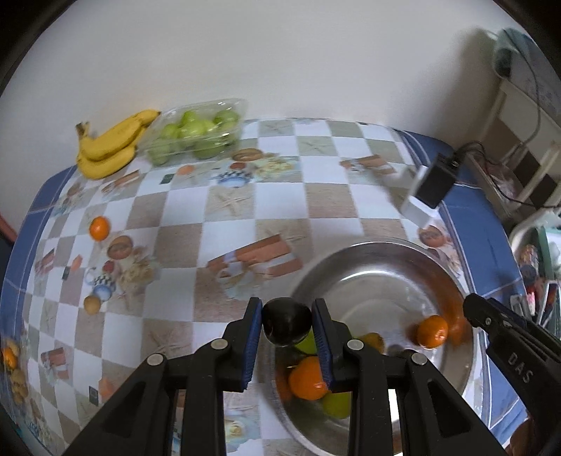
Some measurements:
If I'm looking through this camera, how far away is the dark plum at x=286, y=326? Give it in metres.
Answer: 0.104 metres
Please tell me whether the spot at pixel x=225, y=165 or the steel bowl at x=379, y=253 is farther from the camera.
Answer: The spot at pixel x=225, y=165
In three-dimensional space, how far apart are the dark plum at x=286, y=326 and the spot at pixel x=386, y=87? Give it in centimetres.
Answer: 47.4 centimetres
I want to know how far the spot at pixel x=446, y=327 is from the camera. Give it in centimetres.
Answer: 16.8 centimetres
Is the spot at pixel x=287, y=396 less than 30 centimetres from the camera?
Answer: Yes
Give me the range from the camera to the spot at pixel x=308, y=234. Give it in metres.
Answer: 0.254 metres
